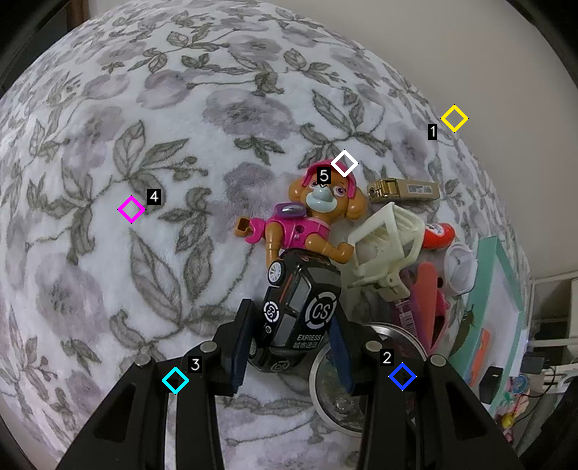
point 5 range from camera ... 165 mm.
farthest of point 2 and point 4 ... Point 4.
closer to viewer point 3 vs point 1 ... Point 3.
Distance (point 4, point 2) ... 161 mm.
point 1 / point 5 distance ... 316 mm.
